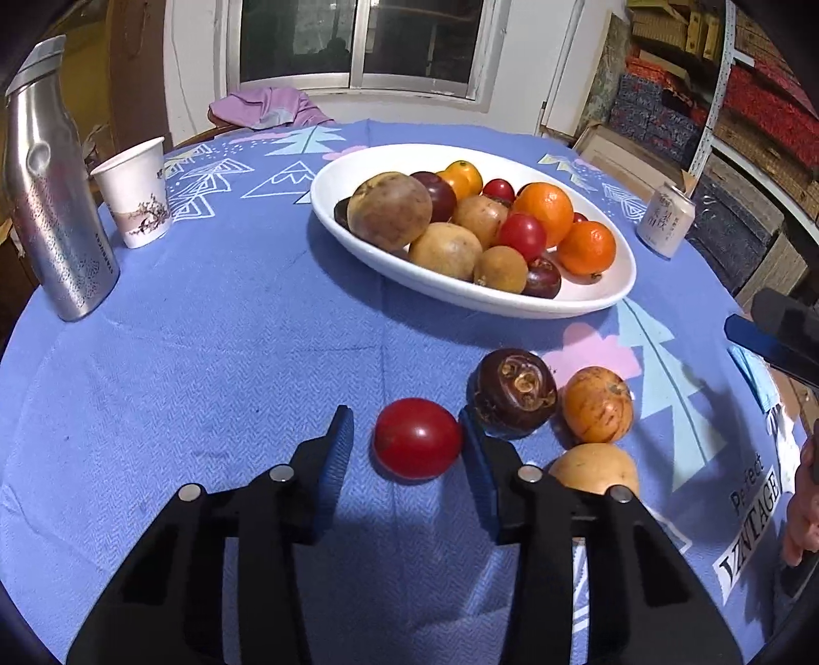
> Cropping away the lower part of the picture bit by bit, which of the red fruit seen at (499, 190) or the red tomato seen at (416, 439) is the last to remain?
the red fruit
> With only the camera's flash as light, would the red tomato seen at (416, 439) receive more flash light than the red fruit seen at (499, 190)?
yes
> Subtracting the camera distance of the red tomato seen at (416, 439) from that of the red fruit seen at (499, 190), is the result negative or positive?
positive
